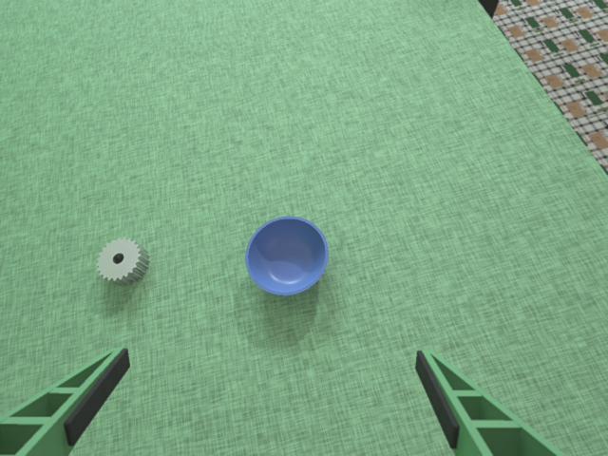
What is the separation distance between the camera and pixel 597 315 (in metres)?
0.33

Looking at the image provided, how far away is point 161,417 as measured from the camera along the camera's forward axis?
13.03 inches

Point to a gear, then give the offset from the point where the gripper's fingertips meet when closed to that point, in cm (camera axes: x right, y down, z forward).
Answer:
[123, 261], offset (-17.4, -0.8, 25.7)

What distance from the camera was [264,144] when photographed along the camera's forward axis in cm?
44.6

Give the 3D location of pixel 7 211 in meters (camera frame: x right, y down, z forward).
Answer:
(-0.359, -0.020, 0.448)

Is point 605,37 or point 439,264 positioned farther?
point 605,37

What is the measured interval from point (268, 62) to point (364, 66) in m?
0.13

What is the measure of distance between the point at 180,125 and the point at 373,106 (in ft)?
0.81

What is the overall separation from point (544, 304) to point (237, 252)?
29.6 cm

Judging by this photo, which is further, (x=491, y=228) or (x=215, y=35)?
(x=215, y=35)

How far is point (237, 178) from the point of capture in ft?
1.41

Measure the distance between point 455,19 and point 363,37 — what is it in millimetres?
125

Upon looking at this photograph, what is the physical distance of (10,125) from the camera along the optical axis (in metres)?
0.51

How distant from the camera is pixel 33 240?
16.76 inches

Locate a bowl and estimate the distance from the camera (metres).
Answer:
[286,256], 0.378 metres

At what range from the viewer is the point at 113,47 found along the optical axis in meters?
0.55

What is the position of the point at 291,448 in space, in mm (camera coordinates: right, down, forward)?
(-11, 184, 309)

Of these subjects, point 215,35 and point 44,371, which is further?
point 215,35

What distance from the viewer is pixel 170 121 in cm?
47.9
